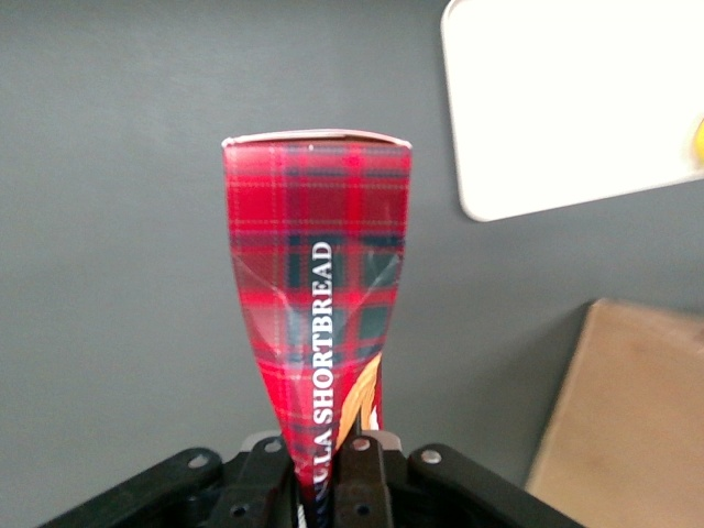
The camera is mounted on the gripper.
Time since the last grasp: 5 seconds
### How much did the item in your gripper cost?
I can't tell its price.

### whether the box seen at x=319, y=275 is farther from the viewer than the tray seen at x=572, y=99
no

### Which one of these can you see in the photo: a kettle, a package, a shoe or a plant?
Package

### How far is pixel x=200, y=172 from me, looking through this camera? (Unit: m)
0.505 metres

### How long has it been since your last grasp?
5 seconds

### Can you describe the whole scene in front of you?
My black gripper is holding a red tartan shortbread package over a plain grey surface. A white, round-cornered object with something yellow on it is at the upper right. A plain brown, box-like object is at the lower right.

